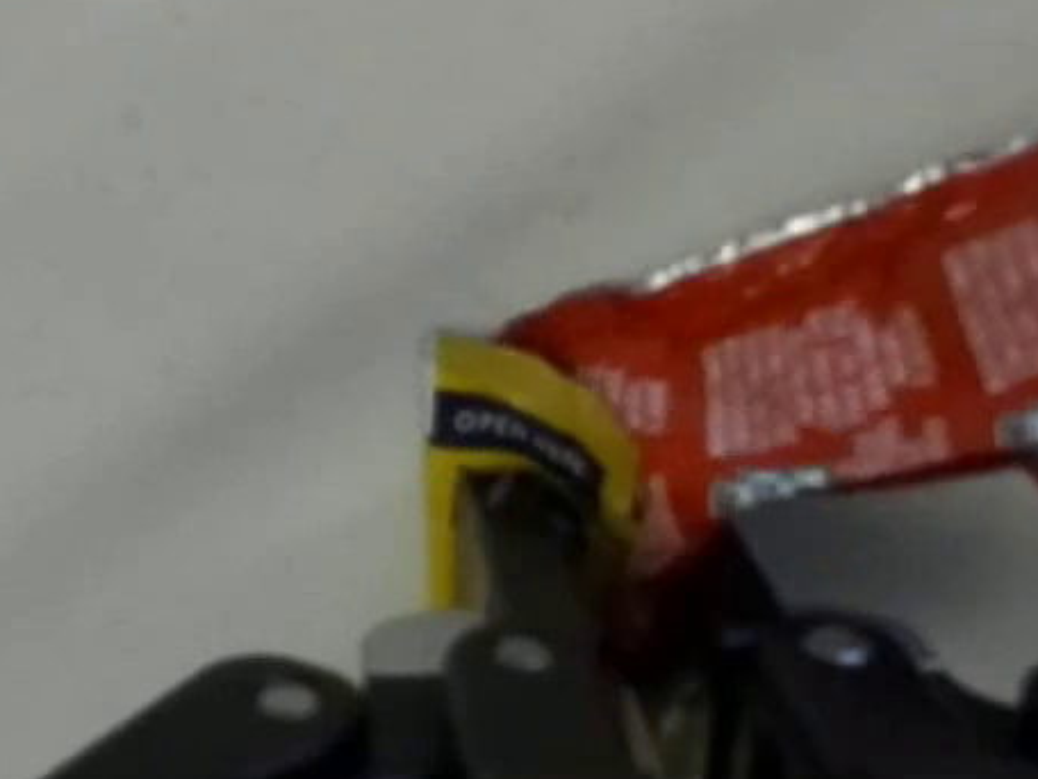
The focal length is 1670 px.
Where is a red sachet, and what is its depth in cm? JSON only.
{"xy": [945, 320], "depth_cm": 14.5}
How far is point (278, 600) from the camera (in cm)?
18.2
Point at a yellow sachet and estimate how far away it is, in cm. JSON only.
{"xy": [533, 408], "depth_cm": 15.8}
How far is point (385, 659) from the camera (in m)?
0.137
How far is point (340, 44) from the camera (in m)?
0.156
